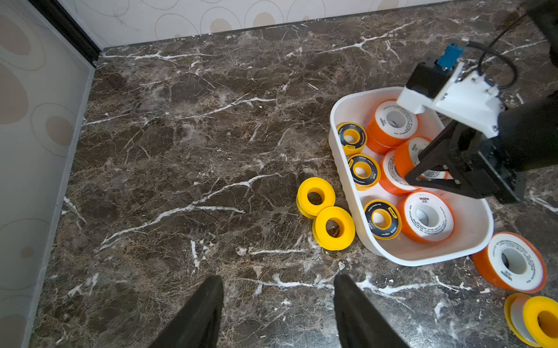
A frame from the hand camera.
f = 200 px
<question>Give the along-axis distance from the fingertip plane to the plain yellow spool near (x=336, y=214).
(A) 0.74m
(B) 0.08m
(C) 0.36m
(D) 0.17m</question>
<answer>(D)</answer>
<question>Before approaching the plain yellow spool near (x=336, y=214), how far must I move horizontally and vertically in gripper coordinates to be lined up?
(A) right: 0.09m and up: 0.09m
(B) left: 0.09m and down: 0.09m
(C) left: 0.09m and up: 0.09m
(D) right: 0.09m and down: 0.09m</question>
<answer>(D)</answer>
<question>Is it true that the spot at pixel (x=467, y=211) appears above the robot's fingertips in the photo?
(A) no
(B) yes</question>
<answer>(B)</answer>
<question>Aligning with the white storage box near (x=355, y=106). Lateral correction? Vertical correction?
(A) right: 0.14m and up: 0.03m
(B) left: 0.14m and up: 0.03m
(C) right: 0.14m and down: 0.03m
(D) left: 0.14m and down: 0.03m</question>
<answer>(A)</answer>
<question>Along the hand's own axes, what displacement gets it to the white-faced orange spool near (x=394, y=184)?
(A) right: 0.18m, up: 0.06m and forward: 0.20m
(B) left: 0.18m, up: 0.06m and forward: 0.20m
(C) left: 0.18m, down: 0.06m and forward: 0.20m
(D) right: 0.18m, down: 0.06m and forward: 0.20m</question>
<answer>(D)</answer>
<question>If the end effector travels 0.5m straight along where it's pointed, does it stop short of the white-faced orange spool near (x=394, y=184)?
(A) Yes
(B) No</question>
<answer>(B)</answer>
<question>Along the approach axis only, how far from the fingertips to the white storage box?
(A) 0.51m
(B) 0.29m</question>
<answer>(B)</answer>
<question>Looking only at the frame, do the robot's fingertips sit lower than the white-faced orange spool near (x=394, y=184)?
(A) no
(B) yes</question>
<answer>(B)</answer>
